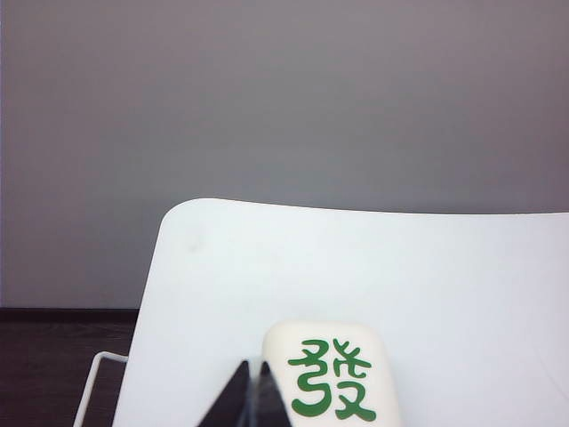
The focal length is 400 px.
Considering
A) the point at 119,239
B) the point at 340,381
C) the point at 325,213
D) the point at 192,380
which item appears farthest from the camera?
the point at 119,239

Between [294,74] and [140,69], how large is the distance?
26.7 cm

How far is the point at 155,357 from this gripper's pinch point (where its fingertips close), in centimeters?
25.5

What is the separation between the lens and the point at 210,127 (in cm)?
77.9

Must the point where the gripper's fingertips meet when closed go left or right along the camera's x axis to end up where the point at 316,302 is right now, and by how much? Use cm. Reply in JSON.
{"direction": "right", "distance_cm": 3.2}

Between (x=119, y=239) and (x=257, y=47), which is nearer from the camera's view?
(x=257, y=47)

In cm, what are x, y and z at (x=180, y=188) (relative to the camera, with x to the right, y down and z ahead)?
(-23.8, -5.7, 86.6)

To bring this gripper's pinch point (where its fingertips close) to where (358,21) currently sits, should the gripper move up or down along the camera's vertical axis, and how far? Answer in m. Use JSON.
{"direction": "up", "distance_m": 0.359}

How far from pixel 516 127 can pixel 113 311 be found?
3.550 ft

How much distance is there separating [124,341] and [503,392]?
100.9 centimetres

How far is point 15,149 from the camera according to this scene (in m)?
0.782

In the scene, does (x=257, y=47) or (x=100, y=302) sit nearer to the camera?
(x=257, y=47)

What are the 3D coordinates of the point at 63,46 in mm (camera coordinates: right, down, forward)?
(-378, -278, 670)

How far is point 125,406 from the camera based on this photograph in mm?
286

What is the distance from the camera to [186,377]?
307mm

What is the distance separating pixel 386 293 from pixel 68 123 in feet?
2.201

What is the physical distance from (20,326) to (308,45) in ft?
3.438

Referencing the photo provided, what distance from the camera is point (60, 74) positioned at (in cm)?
69.8

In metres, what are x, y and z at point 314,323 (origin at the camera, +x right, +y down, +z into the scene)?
(0.016, 0.077, 0.286)

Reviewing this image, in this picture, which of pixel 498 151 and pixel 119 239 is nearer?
pixel 498 151

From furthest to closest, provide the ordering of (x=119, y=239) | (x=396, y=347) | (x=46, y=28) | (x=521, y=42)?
1. (x=119, y=239)
2. (x=521, y=42)
3. (x=46, y=28)
4. (x=396, y=347)

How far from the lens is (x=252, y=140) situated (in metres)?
0.804

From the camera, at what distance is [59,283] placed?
103.4 cm

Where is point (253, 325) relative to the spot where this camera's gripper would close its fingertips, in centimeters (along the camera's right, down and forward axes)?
(-2.4, 5.8, 25.4)

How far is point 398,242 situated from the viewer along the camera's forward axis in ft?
1.486

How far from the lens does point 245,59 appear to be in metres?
0.701

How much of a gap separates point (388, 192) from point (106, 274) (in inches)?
28.56
